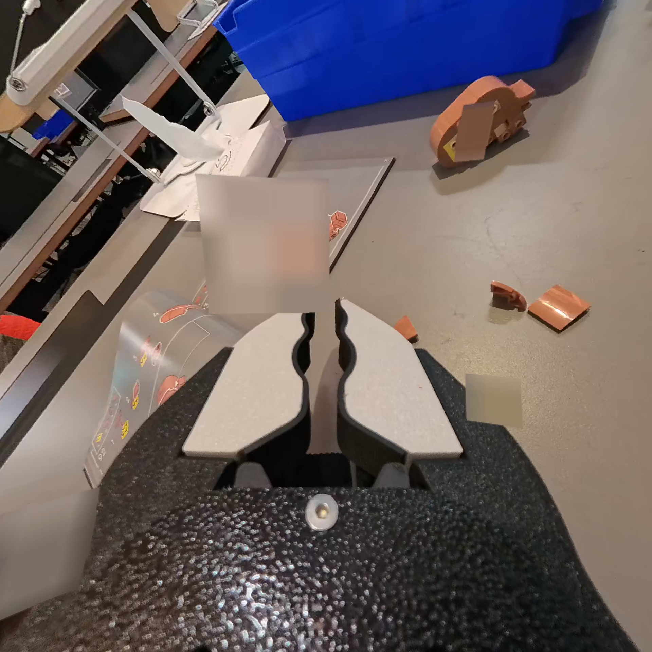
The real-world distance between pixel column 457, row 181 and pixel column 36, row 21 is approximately 0.473 meters.
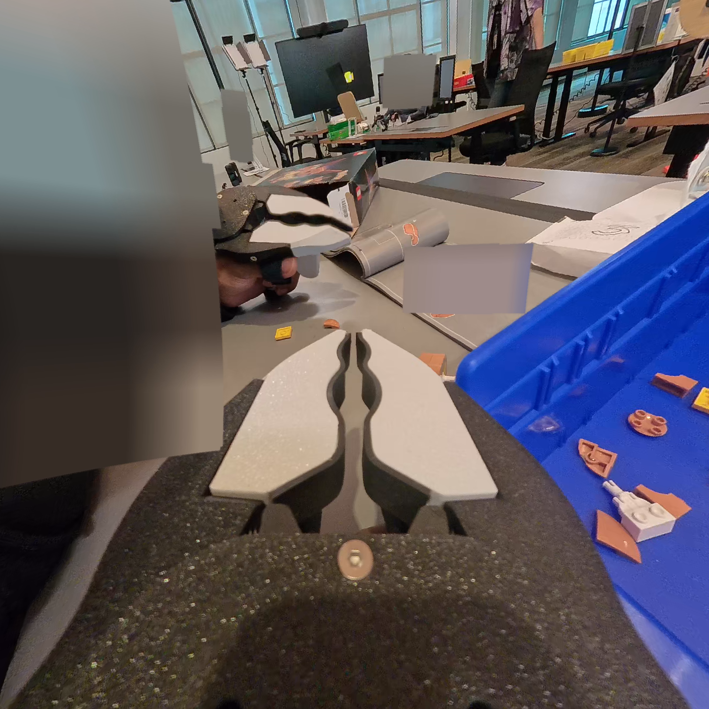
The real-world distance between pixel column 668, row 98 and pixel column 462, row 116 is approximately 2.630 meters.
